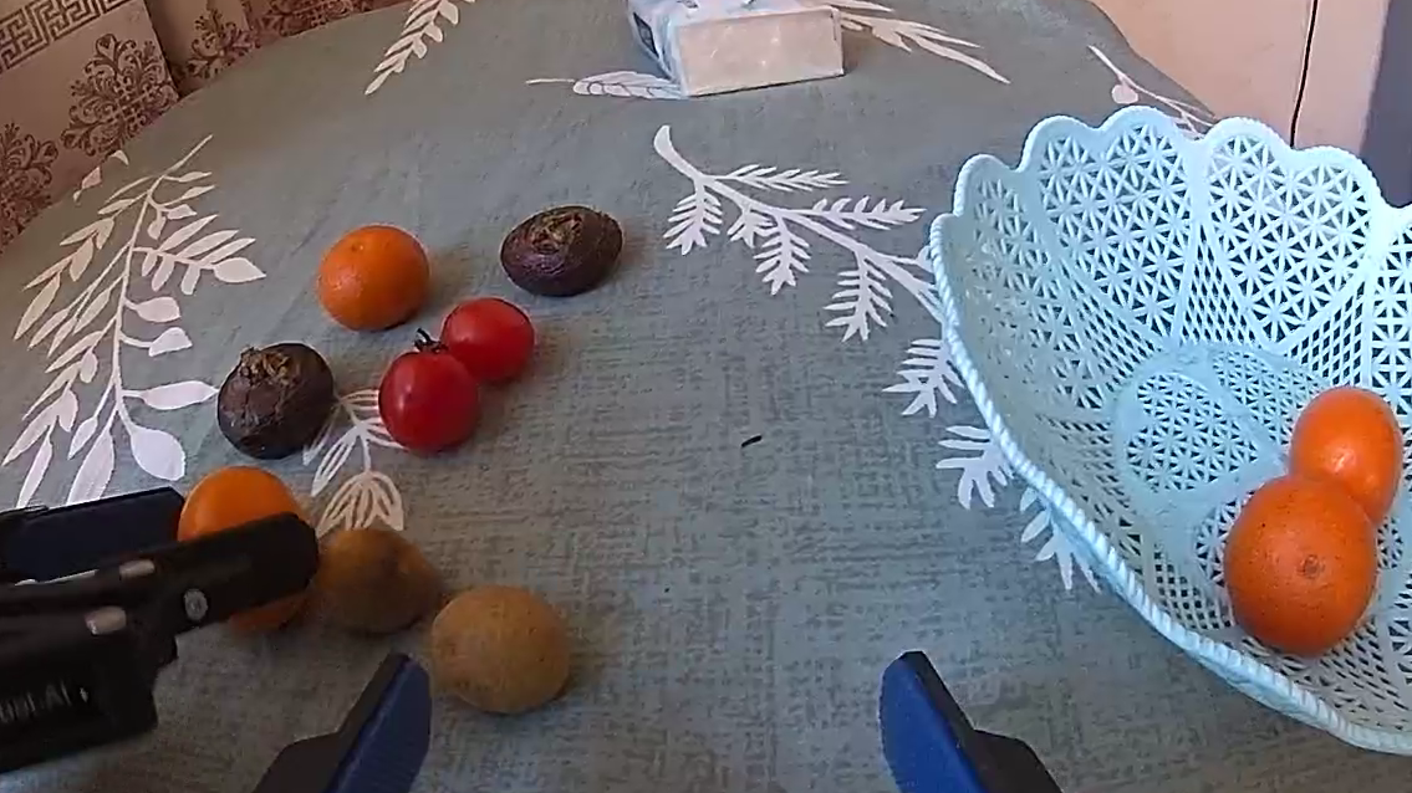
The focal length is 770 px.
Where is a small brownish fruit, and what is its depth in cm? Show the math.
Pixel: (501, 651)
Edge pixels: (431, 650), (570, 650)
Span in pixels = 570 - 431 = 139 px
True span ≈ 2.9 cm
Distance = focal length * true span / span in pixels = 770 * 2.9 / 139 = 16.1 cm
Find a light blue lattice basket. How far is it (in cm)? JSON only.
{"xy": [1151, 297], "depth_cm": 20.3}
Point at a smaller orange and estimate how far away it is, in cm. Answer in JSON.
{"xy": [377, 270], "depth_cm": 24.5}
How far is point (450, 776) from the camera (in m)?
0.144
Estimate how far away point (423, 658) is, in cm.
16.7
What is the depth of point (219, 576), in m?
0.137
